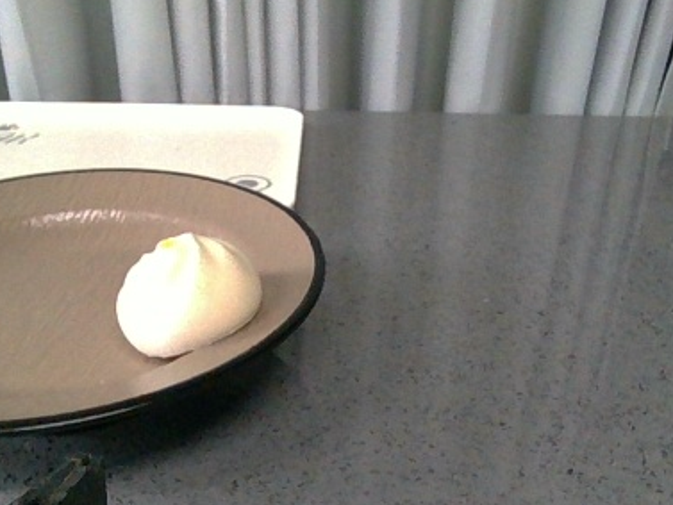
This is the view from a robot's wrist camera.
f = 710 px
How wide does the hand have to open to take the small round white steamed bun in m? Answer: 0.057 metres.
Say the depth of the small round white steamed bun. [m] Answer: 0.258 metres.
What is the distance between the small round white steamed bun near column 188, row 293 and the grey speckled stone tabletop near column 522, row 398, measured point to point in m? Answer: 0.149 metres.
